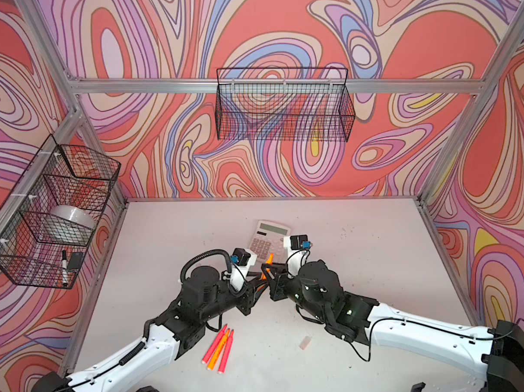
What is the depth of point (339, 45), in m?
0.880
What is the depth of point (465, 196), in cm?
104.0
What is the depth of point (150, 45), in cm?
86.2
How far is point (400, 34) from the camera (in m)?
0.857
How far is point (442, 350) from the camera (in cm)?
47.8
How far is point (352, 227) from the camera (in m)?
1.154
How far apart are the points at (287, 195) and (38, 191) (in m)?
0.826
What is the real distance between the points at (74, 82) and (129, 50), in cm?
18.2
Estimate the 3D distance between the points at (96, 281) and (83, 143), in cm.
45.3
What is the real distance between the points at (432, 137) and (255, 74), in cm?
65.1
